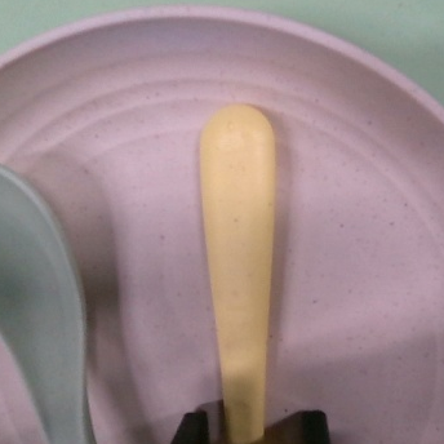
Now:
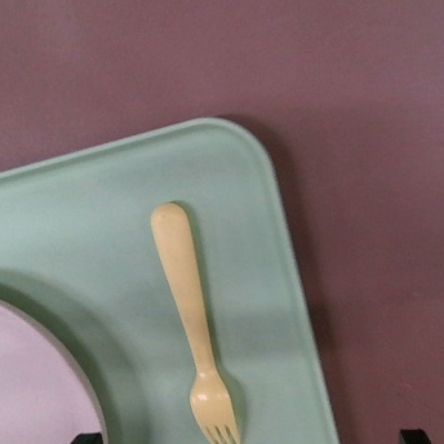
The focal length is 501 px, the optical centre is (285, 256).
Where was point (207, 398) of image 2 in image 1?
out of view
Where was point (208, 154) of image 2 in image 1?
out of view
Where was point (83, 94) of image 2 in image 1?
out of view
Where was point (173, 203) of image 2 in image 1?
out of view
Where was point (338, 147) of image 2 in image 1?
out of view
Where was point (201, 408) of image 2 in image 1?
out of view
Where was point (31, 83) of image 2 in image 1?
out of view
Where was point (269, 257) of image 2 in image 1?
out of view
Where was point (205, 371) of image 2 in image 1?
out of view
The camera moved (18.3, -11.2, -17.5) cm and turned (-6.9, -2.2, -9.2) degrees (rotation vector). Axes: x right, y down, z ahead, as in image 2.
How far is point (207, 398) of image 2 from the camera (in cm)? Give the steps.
Same point in image 1: out of view, so can't triangulate
Depth by eye ≈ 29.9 cm
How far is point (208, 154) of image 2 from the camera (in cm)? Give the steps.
Same point in image 1: out of view, so can't triangulate
Depth by eye ≈ 26.1 cm
